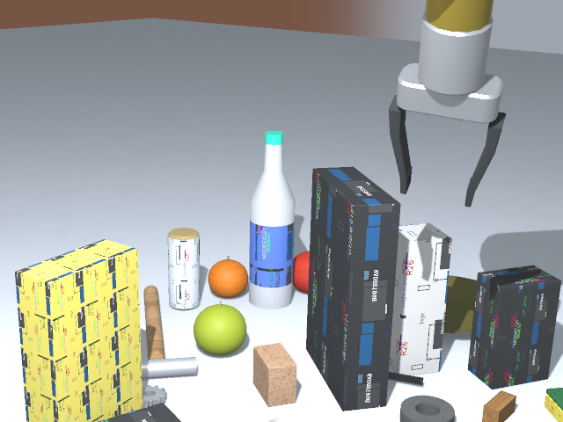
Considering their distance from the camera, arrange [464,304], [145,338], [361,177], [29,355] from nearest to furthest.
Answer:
1. [29,355]
2. [361,177]
3. [145,338]
4. [464,304]

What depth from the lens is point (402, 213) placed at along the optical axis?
1956 millimetres

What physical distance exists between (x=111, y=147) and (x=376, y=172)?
82.0cm

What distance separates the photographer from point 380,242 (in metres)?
1.04

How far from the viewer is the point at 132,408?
108.0 cm

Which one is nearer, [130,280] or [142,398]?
[130,280]

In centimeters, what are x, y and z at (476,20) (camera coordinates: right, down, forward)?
(17.9, -17.5, 75.5)

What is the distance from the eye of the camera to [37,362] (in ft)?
3.17

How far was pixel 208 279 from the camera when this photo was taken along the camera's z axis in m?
1.44

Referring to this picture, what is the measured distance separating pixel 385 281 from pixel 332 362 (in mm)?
157

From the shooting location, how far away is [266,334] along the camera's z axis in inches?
52.06

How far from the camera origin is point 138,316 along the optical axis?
3.462 feet

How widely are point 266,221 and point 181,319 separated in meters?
0.21

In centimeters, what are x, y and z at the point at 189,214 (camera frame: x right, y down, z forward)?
(-21.3, 0.9, 190.3)

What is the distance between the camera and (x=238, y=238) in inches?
69.12

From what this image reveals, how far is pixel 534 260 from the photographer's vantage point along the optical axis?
167.3 centimetres

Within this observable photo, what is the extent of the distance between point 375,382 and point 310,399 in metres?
0.10

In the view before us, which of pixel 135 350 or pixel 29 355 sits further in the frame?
pixel 135 350

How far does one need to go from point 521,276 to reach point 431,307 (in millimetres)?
134

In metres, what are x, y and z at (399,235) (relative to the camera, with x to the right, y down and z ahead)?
(0.167, 0.034, 1.160)

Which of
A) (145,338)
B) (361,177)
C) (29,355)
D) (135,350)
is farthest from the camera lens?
(145,338)

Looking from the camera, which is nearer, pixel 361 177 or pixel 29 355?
pixel 29 355

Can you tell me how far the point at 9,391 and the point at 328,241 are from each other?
1.596 feet
